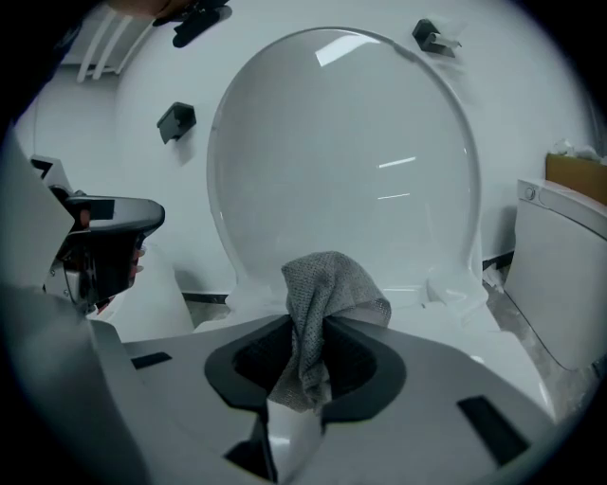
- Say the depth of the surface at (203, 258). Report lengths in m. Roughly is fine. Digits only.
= 0.76
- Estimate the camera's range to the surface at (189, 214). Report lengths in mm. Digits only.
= 660
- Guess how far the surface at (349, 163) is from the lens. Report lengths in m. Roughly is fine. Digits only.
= 0.15
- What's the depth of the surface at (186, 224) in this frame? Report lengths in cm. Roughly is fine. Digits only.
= 69
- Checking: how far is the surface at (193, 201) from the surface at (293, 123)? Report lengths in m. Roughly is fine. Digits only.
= 0.74
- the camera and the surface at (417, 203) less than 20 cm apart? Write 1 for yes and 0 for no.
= 1
